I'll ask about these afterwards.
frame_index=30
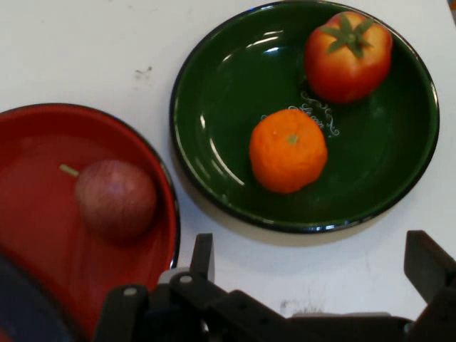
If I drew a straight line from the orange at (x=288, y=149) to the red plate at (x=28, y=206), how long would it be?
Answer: ~23 centimetres.
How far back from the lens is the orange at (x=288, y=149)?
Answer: ~33 centimetres.
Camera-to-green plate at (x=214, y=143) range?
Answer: ~39 centimetres.
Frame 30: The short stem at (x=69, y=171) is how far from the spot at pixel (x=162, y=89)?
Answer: ~12 centimetres.
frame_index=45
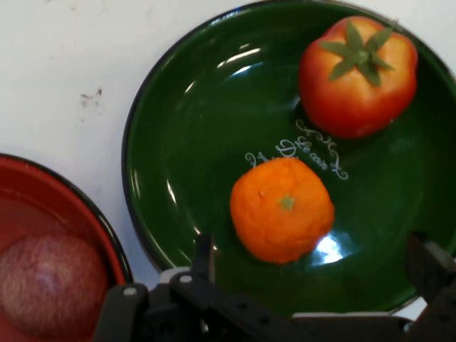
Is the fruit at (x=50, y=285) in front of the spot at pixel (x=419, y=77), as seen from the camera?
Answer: Yes.
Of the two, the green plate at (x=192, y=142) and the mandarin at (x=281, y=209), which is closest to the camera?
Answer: The mandarin.
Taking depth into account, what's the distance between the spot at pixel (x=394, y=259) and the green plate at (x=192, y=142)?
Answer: ~16 centimetres.
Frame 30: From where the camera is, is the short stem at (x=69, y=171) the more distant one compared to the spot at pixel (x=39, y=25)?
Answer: No.
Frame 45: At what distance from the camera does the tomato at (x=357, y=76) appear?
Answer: ~25 centimetres.
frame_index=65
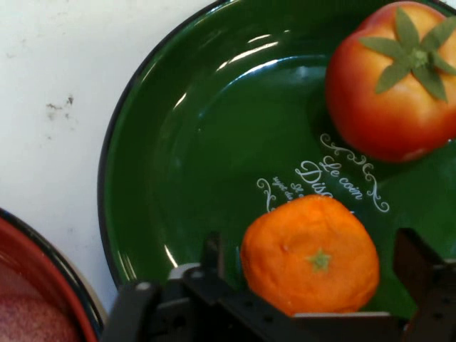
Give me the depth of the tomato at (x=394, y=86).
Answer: ~19 centimetres.
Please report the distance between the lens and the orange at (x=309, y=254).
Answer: ~18 centimetres.
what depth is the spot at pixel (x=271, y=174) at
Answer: ~24 centimetres.
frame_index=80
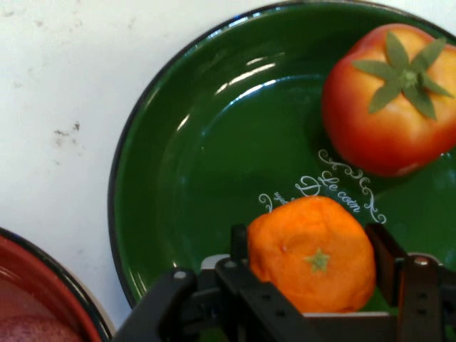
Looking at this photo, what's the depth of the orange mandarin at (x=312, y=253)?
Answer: ~16 centimetres.
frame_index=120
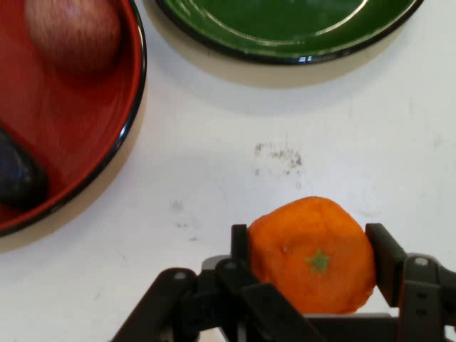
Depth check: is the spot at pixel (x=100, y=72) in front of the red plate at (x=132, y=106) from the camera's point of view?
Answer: No.
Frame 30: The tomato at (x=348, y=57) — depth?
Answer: ~35 centimetres.
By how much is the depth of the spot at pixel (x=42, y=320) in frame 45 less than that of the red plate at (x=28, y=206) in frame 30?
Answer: 15 centimetres.
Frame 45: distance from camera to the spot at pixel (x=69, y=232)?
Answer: ~29 centimetres.
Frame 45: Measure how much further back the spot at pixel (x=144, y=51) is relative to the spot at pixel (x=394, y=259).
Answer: ~7 centimetres.
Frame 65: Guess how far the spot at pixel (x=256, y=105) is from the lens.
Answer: ~25 centimetres.
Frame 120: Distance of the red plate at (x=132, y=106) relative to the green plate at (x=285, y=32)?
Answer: ~13 centimetres.
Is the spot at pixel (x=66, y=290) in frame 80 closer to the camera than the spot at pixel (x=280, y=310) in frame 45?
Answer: Yes.
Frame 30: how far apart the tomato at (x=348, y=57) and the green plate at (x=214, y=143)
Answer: ~13 centimetres.
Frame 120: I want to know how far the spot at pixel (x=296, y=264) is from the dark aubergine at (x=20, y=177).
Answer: ~20 centimetres.
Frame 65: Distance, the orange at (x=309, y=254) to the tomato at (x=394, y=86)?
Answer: ~8 centimetres.
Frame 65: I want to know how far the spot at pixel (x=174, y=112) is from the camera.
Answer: ~25 centimetres.
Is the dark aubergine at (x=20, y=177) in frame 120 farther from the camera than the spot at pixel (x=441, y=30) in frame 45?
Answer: No.
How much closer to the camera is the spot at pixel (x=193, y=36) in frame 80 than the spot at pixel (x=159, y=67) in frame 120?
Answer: 5 centimetres.
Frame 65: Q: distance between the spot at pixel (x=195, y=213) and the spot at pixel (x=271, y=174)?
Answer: ~5 centimetres.
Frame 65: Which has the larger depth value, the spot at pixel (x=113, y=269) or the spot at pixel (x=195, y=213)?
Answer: The spot at pixel (x=195, y=213).
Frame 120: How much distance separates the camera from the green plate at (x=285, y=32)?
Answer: ~33 centimetres.
